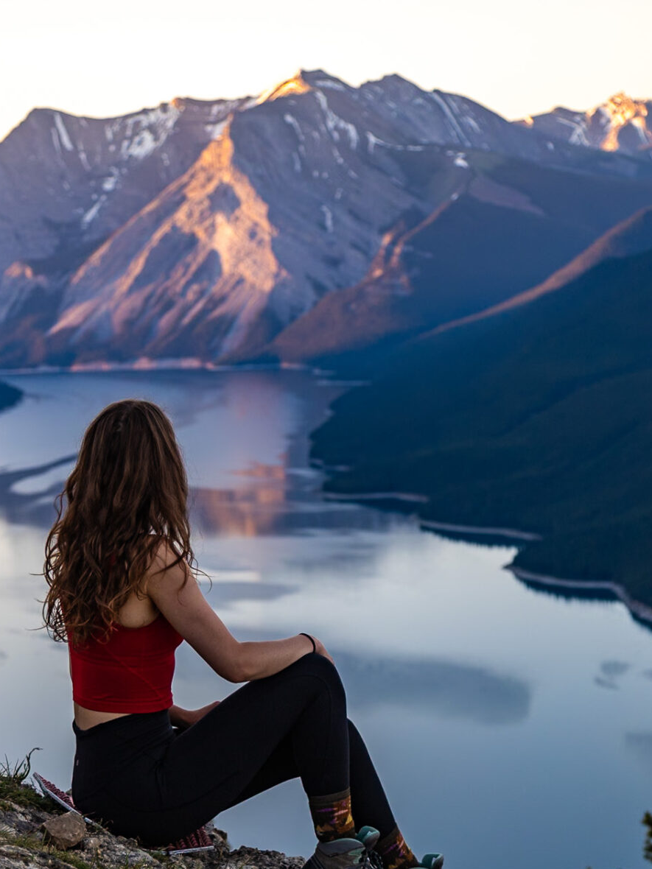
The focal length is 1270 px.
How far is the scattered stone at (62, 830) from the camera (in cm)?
660.9
